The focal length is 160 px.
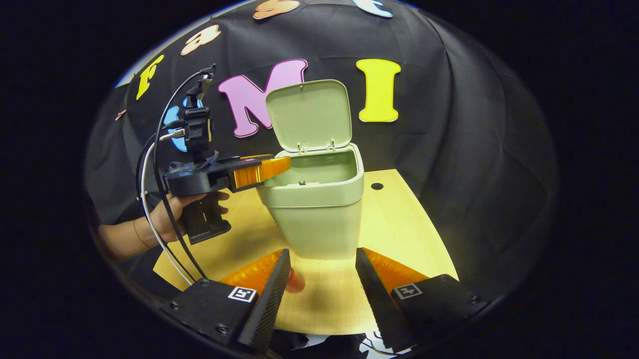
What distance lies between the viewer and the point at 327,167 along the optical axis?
1.476ft

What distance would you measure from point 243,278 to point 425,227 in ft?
1.609

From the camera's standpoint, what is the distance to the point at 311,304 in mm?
271

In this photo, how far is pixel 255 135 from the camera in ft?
1.963

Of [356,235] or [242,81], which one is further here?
[242,81]

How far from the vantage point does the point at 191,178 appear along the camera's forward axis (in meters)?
0.131

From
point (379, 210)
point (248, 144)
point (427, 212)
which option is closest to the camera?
point (379, 210)

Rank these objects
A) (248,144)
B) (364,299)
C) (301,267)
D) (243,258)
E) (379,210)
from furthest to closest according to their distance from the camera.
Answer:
(248,144)
(379,210)
(243,258)
(301,267)
(364,299)

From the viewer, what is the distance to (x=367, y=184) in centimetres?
66.4

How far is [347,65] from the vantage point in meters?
0.395

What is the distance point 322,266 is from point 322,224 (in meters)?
0.179

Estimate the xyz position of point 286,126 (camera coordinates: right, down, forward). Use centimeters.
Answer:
(-8.2, -16.3, 37.4)

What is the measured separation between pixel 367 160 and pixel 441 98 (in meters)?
0.479

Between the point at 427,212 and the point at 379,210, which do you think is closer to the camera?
the point at 379,210

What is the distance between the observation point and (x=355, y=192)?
0.241 meters

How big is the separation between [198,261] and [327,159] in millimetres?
603

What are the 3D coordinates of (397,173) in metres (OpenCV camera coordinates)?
(0.363, -0.059, 0.697)

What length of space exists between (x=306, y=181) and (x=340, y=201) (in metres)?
0.257

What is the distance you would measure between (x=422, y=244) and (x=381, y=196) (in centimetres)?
26.6

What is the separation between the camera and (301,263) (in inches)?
15.29

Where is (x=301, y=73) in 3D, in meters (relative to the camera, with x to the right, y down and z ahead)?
(-0.061, -0.425, 0.421)

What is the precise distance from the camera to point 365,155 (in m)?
0.670

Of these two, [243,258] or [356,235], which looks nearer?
[356,235]
